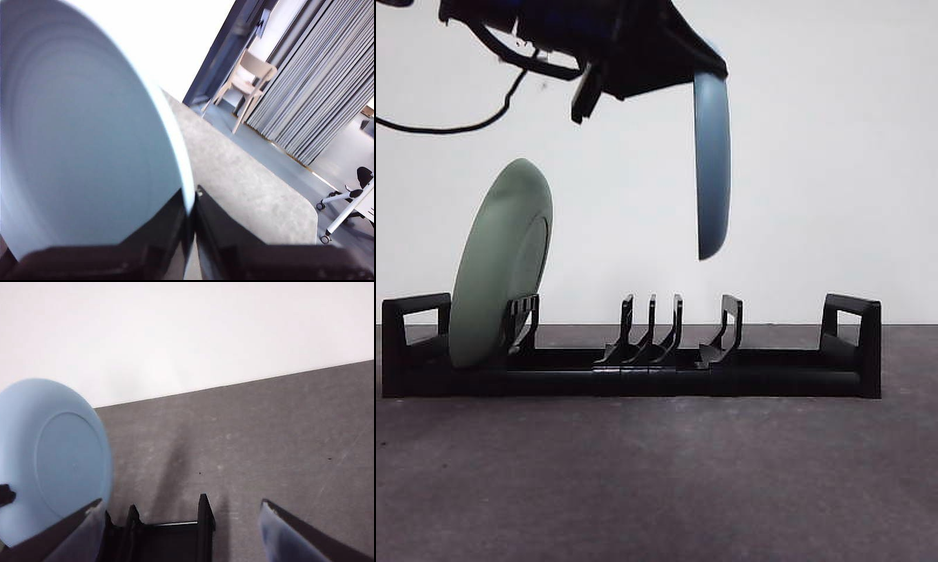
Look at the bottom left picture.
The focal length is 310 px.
distance left right from fingers to the blue plate at (43, 455) (mm)? Reply in plain English.
Answer:
Approximately 133 mm to the left.
How far laterally do the gripper fingers have to travel to be aligned with the rack at (164, 547) (mm)? Reply in plain English.
Answer:
Should be 29 mm to the left.
How far ahead along the tool axis is the rack at (164, 547) from the TCP (mm)? Reply in plain English.
Answer:
Around 278 mm to go.
As viewed from the wrist camera, by how much is the rack at (164, 547) above or below the gripper's line (mm)? Reply in plain English.
Answer:
Estimate: 247 mm down.
depth from camera for the blue plate at (43, 455)
I need it in mm. Reply in plain English.
Answer:
Its depth is about 299 mm.
